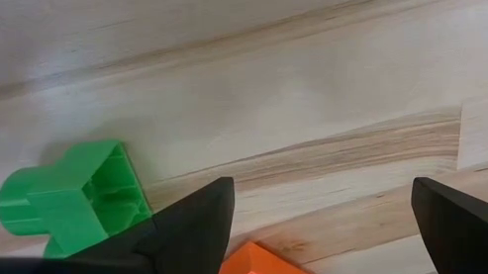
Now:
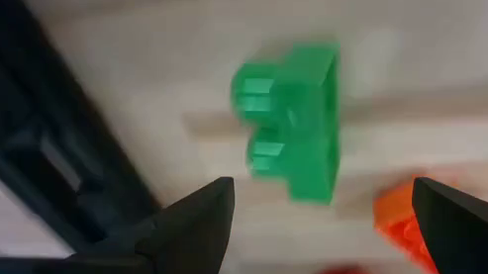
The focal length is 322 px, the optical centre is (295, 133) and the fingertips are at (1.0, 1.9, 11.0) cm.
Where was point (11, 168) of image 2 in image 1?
out of view
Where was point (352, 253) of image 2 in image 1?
out of view
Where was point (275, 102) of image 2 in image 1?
[39, 213]
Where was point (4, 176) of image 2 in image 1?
out of view
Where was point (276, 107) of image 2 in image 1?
[43, 218]
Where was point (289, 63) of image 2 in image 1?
[58, 168]
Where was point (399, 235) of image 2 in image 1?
out of view
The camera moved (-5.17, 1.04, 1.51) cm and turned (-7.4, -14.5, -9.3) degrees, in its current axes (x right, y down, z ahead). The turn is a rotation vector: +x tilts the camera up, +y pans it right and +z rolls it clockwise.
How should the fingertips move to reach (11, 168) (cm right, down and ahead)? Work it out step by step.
Match in image 1: out of view, so can't triangulate
Estimated depth ~ 17.0 cm
Right of the camera ~ -15.3 cm
Down from the camera ~ 1.9 cm
From the fingertips = (right, down, depth) - fingertips = (-15.3, 1.9, 17.0) - (1.0, 1.9, 11.0) = (-16.3, 0.0, 6.0) cm
Between the fingers? no
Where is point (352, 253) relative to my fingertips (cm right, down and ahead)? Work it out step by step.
Match in image 1: out of view, so can't triangulate
Estimated depth ~ 21.7 cm
Right of the camera = (x - centre x) * depth / focal length = (352 - 295) * 21.7 / 322 = 3.8 cm
Down from the camera = (y - centre y) * depth / focal length = (253 - 133) * 21.7 / 322 = 8.1 cm
From the fingertips = (right, down, depth) - fingertips = (3.8, 8.1, 21.7) - (1.0, 1.9, 11.0) = (2.8, 6.2, 10.7) cm
Between the fingers? no
